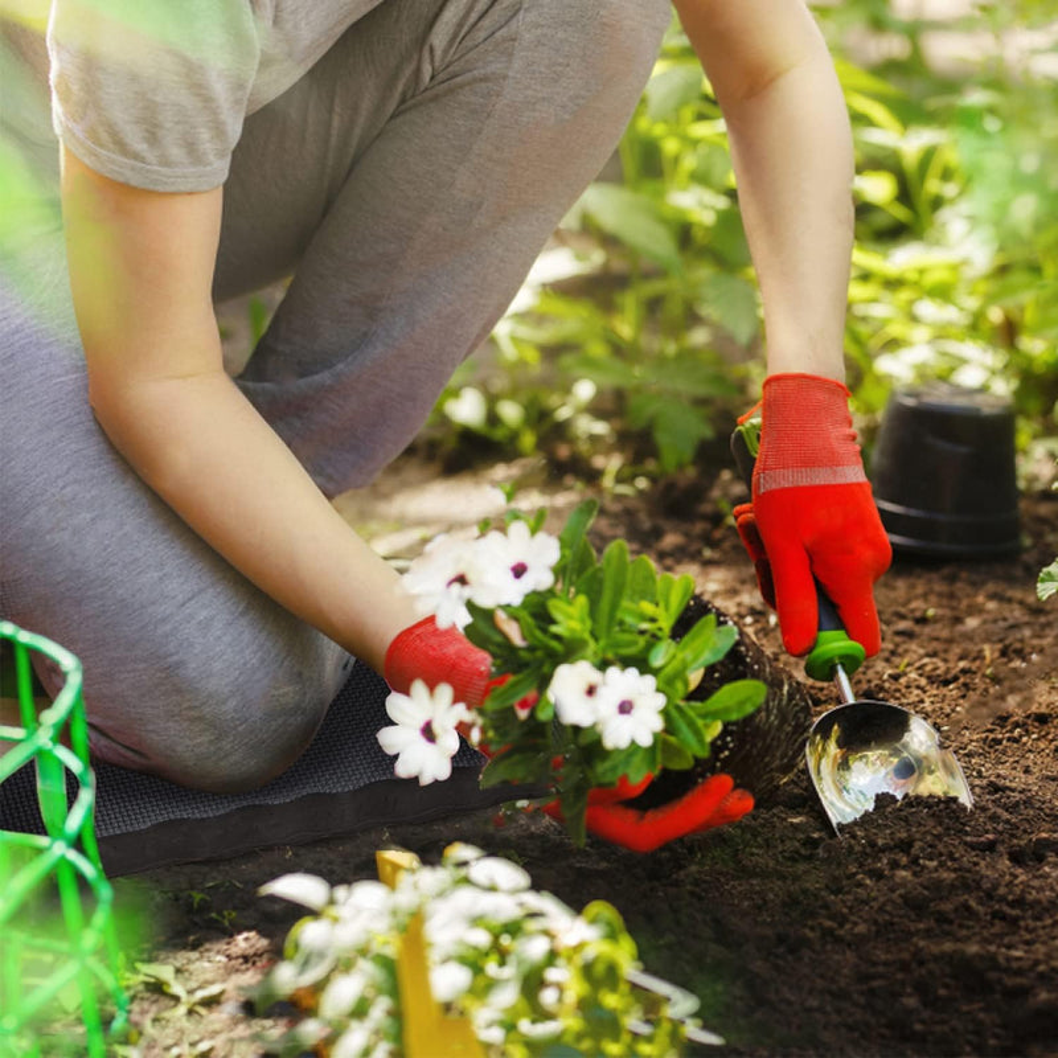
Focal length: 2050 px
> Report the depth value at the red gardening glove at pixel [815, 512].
around 1.30m
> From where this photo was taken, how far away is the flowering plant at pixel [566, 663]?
around 1.06m
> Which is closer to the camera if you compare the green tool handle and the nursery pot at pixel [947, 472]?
the green tool handle
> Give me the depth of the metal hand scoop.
around 1.29m
